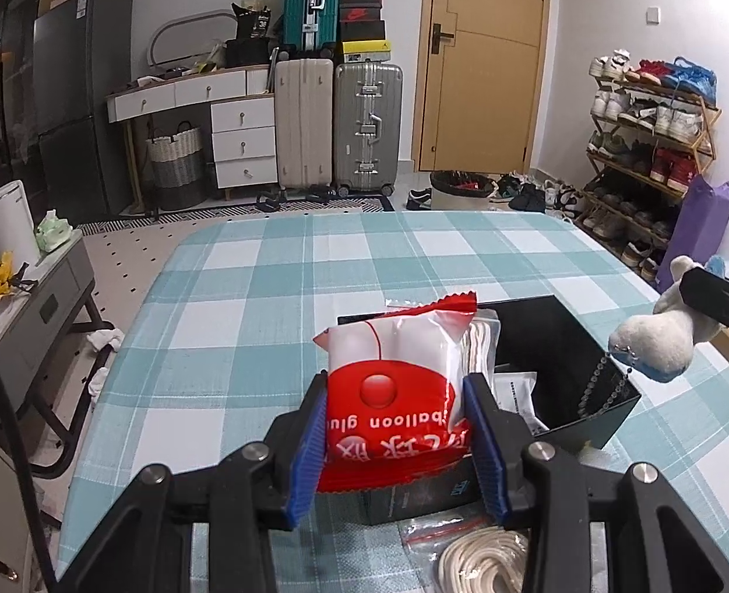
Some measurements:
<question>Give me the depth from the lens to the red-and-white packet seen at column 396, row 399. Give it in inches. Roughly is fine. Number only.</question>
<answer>4</answer>
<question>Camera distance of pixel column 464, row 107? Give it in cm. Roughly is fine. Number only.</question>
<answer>213</answer>
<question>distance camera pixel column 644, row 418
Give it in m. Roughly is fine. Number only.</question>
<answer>0.23</answer>
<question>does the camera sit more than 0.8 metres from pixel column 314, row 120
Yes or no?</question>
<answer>yes</answer>
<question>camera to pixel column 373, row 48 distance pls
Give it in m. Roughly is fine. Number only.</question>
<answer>1.56</answer>
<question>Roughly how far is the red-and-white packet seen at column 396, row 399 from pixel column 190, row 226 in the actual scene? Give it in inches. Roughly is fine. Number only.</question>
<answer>72</answer>
